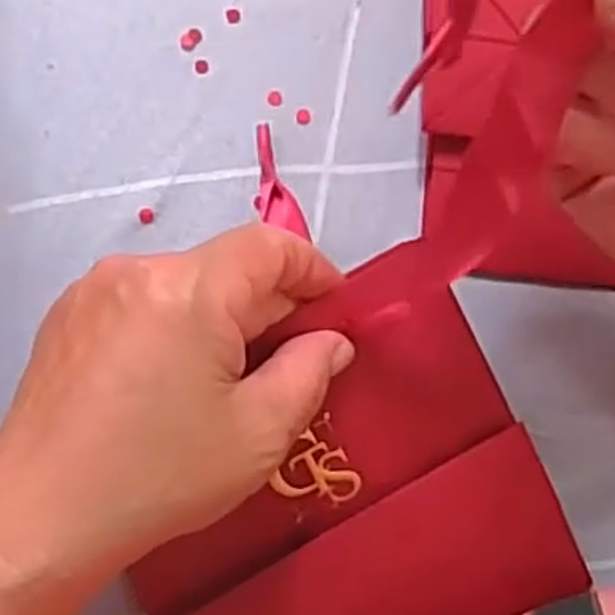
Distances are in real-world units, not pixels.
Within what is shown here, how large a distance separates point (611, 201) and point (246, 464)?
0.418ft

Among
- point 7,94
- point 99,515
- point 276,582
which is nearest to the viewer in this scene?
point 99,515

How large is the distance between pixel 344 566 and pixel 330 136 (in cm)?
15.3

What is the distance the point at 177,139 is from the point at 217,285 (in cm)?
10.8

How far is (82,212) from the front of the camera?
0.321m

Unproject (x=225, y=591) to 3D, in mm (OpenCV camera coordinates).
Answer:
(-27, 92, 293)

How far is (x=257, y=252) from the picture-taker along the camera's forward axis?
256 millimetres

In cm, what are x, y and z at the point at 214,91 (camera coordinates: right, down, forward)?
(-3.4, -7.8, 33.4)

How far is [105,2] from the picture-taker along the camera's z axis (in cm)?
33.3

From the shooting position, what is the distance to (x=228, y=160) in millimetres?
332

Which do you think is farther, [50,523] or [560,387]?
[560,387]

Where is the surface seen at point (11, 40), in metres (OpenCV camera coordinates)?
(-0.105, -0.095, 0.325)

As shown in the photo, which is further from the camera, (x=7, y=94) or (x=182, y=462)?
(x=7, y=94)

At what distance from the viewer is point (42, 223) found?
318 mm

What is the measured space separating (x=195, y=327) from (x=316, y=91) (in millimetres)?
143

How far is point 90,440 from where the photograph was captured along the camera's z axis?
224mm

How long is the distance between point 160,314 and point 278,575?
110 millimetres

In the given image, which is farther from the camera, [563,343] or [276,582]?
[563,343]

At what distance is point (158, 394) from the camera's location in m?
0.225

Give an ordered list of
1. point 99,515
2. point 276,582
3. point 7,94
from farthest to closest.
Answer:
point 7,94, point 276,582, point 99,515

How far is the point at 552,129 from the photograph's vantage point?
0.793 ft

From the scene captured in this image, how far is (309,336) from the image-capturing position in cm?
27.9

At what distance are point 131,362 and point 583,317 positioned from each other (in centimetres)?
18.4
